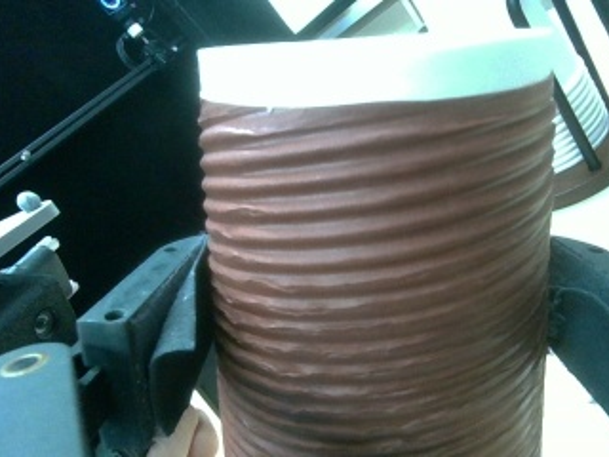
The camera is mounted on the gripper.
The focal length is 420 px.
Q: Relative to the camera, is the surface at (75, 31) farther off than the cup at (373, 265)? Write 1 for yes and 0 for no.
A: 1
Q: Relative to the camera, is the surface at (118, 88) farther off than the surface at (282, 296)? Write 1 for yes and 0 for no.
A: 1
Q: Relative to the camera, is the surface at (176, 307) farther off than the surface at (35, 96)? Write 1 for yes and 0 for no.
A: 0
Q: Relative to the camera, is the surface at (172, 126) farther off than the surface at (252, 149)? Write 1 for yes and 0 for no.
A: 1
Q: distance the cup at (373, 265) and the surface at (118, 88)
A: 1519mm
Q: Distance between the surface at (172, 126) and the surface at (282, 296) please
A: 1505mm
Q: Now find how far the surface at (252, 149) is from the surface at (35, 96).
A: 1534mm
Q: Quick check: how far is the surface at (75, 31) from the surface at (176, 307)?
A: 1554mm
